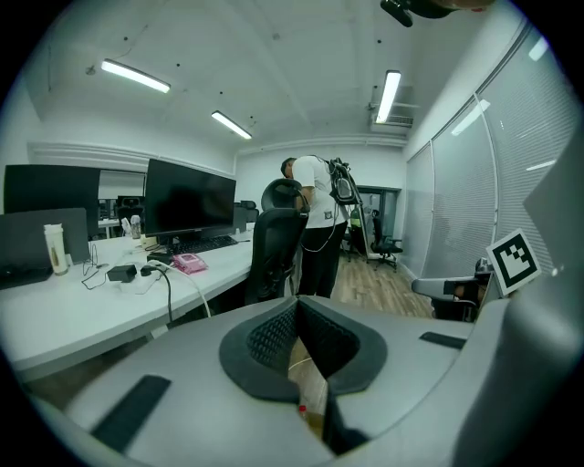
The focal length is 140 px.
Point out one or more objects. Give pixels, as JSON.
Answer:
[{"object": "box", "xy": [316, 421]}]

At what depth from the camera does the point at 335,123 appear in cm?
294.7

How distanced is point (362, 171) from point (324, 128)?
1524 millimetres

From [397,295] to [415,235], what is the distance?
1339mm

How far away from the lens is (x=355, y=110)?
2382 millimetres

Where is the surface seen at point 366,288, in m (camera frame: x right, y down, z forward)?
(1.015, 0.811, 1.728)

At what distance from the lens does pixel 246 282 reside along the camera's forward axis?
0.598 m

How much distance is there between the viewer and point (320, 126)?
3100mm

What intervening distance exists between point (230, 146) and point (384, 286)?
5092 millimetres

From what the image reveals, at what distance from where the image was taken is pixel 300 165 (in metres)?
0.952

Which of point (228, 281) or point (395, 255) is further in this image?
point (395, 255)

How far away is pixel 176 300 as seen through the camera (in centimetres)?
27.8

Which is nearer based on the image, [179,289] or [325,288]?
[179,289]

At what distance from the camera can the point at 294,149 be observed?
3.421 m

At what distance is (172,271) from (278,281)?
19.35 inches

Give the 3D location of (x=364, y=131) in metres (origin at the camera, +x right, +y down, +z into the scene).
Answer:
(1.740, -2.469, 2.755)

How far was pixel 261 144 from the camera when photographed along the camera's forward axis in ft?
12.069

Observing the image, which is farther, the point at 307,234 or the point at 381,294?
the point at 381,294
